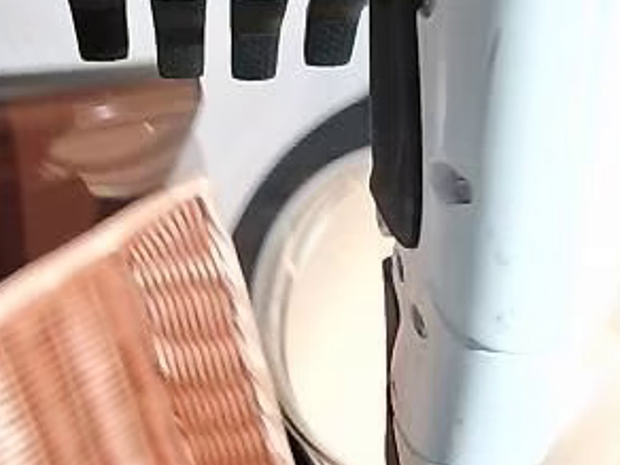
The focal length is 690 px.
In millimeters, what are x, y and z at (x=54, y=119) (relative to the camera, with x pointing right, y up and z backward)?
(-143, 62, -366)

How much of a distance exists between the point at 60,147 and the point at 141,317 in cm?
12.4

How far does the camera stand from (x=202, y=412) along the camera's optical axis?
1.509ft

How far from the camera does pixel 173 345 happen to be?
0.45 meters

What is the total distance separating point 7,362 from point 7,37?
46.7cm

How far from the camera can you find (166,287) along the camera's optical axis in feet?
1.44

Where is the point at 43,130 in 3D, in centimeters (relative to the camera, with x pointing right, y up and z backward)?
(-14.8, 5.5, -36.5)

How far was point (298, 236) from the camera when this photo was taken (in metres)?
0.56

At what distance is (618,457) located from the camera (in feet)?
1.62

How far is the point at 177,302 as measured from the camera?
440 mm

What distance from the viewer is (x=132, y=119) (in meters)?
0.41

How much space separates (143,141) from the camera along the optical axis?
43.0 centimetres

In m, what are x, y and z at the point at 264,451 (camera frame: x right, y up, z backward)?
(-0.030, -0.133, -0.453)

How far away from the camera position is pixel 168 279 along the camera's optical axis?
0.44m

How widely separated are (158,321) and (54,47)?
17.54 inches
